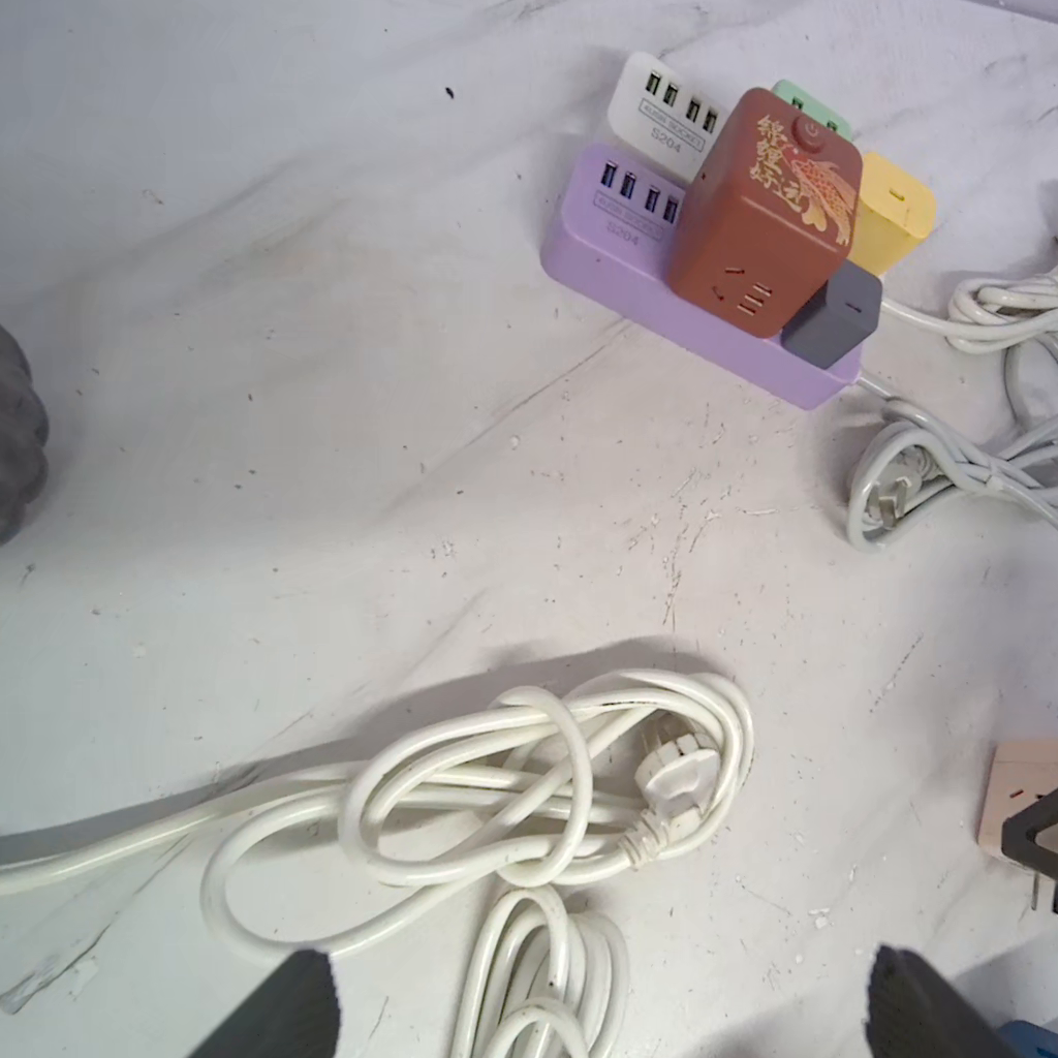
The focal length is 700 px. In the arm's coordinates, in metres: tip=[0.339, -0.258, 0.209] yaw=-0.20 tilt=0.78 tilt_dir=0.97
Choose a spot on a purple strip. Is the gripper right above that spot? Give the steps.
Purple strip: at (710, 343)
Going straight down, the gripper lands at: (453, 862)
Error right in the picture ≈ 0.113 m
Error up in the picture ≈ 0.215 m
Picture right, in the arm's axes = (cos(yaw), sin(yaw)) = (cos(-0.20), sin(-0.20)) = (0.980, -0.199)
Picture up, in the arm's axes = (-sin(yaw), cos(yaw)) = (0.199, 0.980)
Move = error right × picture right + error up × picture up = 0.113 × (0.980, -0.199) + 0.215 × (0.199, 0.980) = (0.154, 0.188) m
Goal = tip + move = (0.339, -0.258) + (0.154, 0.188) = (0.493, -0.070) m
Distance to move = √(0.154² + 0.188²) = 0.243 m
Lined up (within 0.02 m)? 0.243 ≥ 0.02, so no
